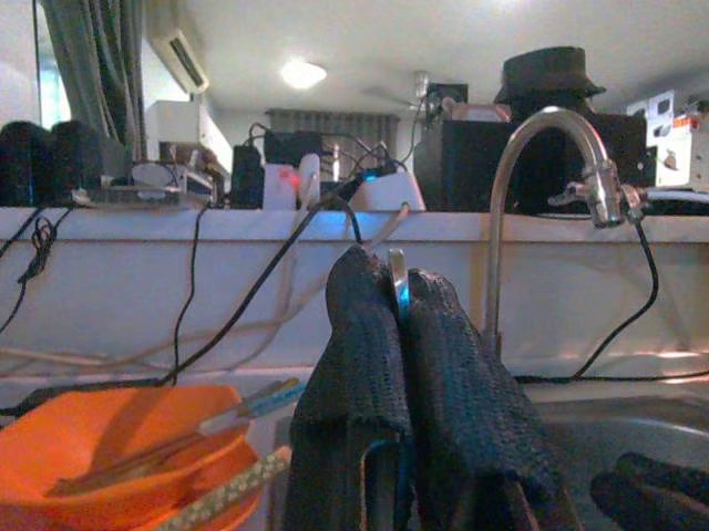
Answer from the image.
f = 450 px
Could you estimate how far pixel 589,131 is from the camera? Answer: ~14.9in.
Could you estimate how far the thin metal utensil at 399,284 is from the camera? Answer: ~3.3in.
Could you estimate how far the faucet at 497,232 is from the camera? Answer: ~20.8in.
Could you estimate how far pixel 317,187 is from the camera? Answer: ~21.4in.
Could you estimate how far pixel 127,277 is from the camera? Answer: ~19.5in.
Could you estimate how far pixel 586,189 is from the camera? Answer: ~14.0in.
